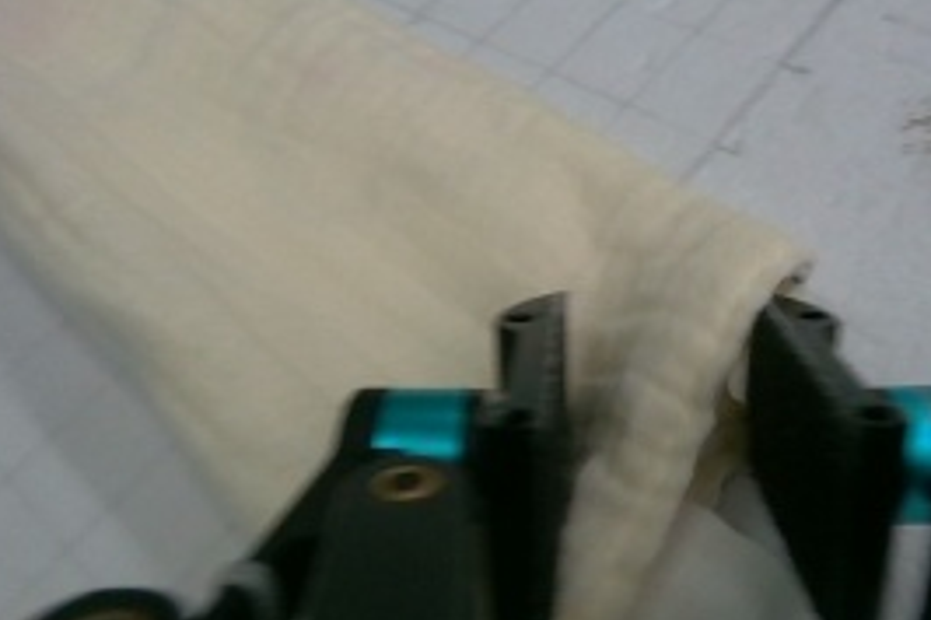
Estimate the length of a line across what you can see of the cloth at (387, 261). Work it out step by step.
Physical size: about 7.6 cm
Edge pixels: (203, 468), (530, 103)
Apparent size = sqrt((530 - 203)^2 + (468 - 103)^2) = 490 px
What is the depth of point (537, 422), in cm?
7.0
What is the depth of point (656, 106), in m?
0.15
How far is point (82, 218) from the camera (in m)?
0.13
